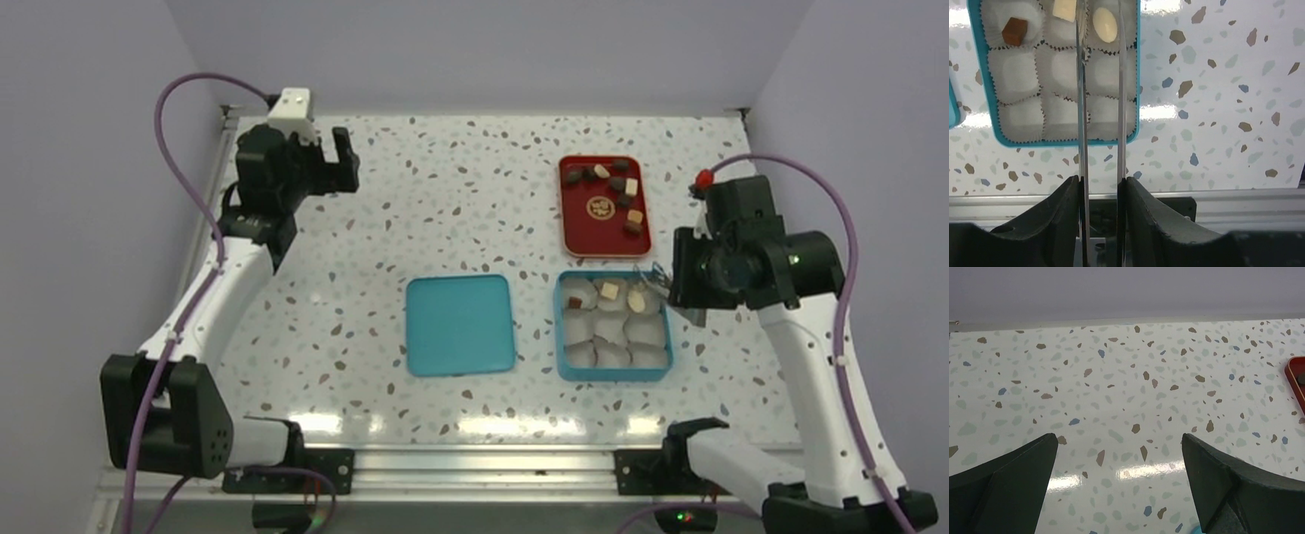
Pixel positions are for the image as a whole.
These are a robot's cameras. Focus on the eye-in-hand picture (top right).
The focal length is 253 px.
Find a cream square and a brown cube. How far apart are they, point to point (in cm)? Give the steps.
Cream square: at (1065, 6), depth ≈ 29.4 cm
Brown cube: at (1013, 31), depth ≈ 29.5 cm
Difference across the image ≈ 6.7 cm
Depth difference = 29.5 − 29.4 = 0.1 cm
Distance = √(difference across the image² + depth difference²) = √(6.7² + 0.1²) = 6.7 cm
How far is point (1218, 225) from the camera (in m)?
0.422
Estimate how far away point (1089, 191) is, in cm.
41.0
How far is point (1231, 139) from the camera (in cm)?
36.9
